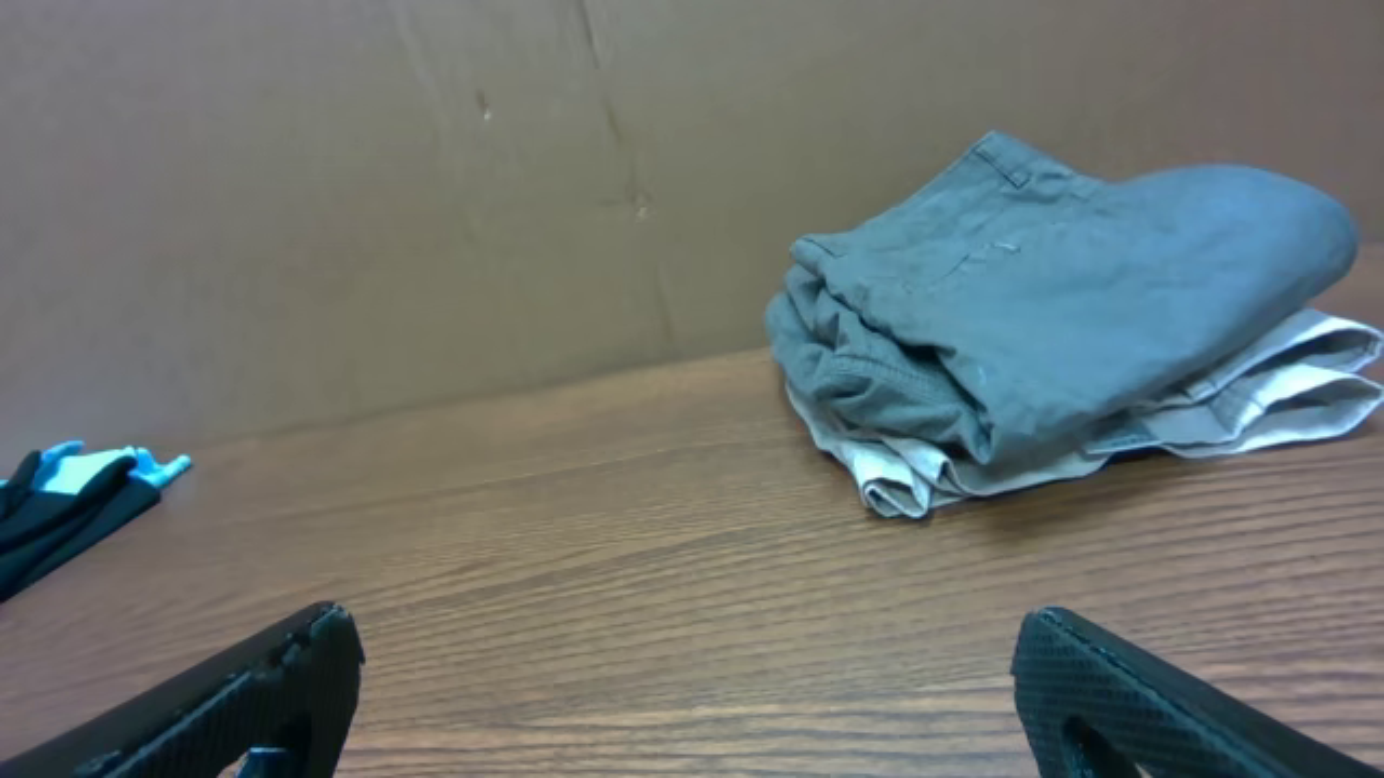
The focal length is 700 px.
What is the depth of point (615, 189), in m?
0.598
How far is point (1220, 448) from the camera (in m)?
0.374
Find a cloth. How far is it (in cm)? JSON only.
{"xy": [1010, 310], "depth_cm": 38.6}
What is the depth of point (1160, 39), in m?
0.526
